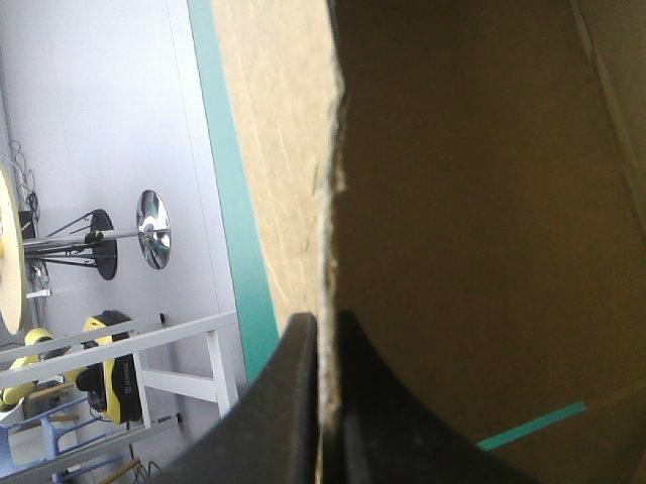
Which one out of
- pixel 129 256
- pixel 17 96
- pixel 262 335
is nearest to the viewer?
pixel 262 335

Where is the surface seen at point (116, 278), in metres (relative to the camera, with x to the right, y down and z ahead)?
(-1.013, 0.310, 2.515)

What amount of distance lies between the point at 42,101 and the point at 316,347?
3.508 metres

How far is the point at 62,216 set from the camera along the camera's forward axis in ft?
9.952

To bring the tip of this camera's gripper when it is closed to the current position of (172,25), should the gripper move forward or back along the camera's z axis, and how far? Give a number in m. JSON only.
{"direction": "forward", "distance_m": 1.755}

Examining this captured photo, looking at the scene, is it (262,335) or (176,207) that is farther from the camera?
(176,207)

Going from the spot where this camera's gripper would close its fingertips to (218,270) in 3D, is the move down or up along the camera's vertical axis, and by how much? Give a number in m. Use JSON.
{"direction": "down", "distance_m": 0.161}

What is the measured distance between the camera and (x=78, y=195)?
2784mm

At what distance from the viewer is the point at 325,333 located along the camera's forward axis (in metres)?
0.101

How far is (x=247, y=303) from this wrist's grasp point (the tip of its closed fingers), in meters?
0.387

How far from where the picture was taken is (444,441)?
0.067 meters

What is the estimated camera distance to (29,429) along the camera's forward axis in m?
2.702

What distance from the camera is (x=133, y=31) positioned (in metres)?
2.104

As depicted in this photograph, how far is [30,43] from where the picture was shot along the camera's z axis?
3146 millimetres

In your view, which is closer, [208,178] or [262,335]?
[262,335]

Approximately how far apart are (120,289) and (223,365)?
1.085 meters

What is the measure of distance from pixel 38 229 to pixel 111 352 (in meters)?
2.484

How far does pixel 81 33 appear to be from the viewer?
252.3 centimetres

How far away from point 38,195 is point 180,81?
6.729 feet

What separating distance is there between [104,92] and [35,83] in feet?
3.580

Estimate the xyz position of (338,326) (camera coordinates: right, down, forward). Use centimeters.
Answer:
(0.4, 2.3, 10.6)

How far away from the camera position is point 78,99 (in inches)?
103.98

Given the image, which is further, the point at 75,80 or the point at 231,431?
the point at 75,80

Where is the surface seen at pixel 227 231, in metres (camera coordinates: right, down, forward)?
(-0.094, 0.015, 0.514)

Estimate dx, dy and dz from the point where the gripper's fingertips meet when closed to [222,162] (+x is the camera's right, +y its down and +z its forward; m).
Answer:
(-0.100, -0.087, 0.389)

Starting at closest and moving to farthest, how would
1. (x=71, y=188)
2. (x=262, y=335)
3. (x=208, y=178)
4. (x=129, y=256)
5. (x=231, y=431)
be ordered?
(x=231, y=431)
(x=262, y=335)
(x=208, y=178)
(x=129, y=256)
(x=71, y=188)

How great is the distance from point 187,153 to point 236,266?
144.7 centimetres
